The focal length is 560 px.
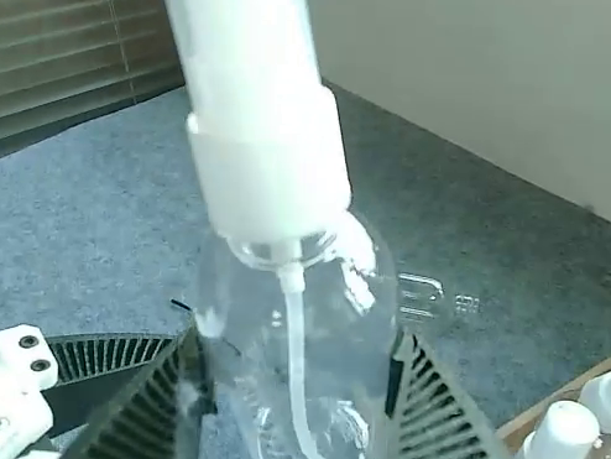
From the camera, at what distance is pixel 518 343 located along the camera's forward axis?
37.0cm

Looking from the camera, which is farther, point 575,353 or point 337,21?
point 337,21

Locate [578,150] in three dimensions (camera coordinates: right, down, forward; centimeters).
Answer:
(23.2, -6.7, 47.5)

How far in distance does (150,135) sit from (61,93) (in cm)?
16.5

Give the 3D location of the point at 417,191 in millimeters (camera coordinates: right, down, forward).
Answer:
(98, -34, 488)

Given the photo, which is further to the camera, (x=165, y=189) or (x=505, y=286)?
(x=165, y=189)

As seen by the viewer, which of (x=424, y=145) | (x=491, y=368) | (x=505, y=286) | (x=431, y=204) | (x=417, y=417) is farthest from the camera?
(x=424, y=145)

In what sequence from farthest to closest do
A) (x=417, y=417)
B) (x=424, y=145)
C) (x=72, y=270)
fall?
(x=424, y=145), (x=72, y=270), (x=417, y=417)

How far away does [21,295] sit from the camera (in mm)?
422

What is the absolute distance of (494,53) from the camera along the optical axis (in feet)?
1.63

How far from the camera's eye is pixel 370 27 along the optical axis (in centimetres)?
59.8

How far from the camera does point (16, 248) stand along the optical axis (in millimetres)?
459

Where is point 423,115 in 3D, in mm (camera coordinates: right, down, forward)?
(122, -117, 577)

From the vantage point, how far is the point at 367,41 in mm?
610

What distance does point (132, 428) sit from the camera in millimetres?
92

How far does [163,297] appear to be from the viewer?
413mm

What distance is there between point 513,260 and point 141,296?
0.28 meters

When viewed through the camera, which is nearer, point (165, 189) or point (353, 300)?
point (353, 300)

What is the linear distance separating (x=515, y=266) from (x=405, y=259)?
82 millimetres

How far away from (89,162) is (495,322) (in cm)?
39.4

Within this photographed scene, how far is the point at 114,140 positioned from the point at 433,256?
339mm

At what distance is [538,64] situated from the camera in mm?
469

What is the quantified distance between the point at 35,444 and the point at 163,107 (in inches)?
19.88
